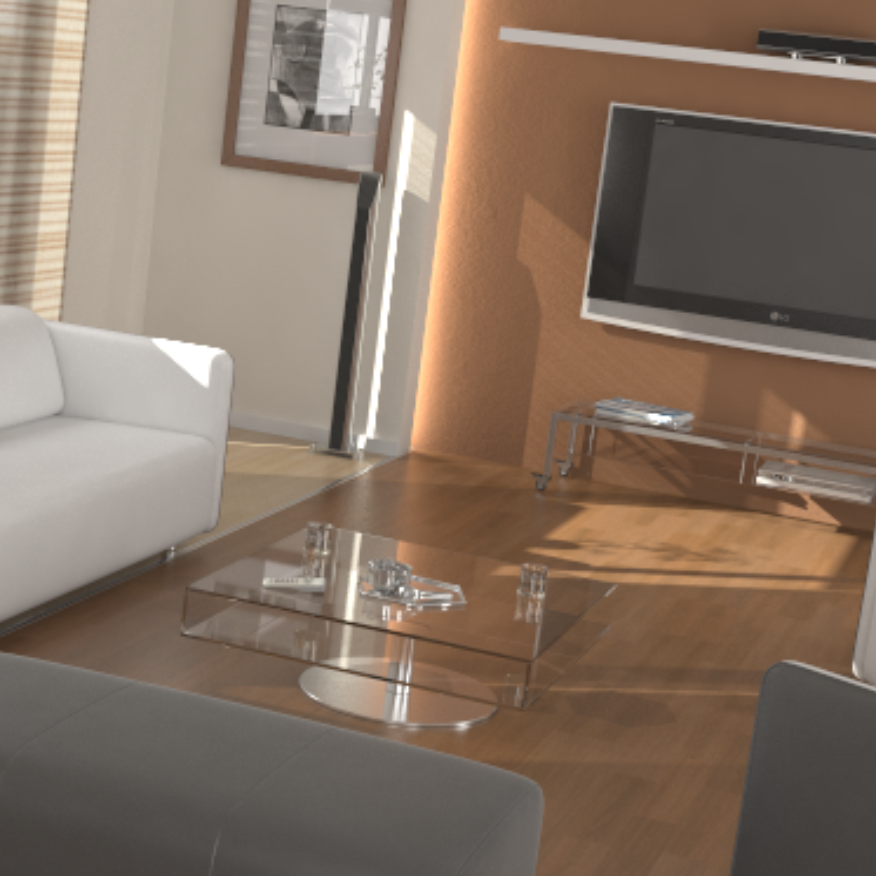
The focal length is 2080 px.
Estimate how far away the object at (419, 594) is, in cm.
538.3
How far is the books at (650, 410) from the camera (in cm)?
835.8
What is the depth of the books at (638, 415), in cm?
836.1
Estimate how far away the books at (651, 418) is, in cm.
836.3
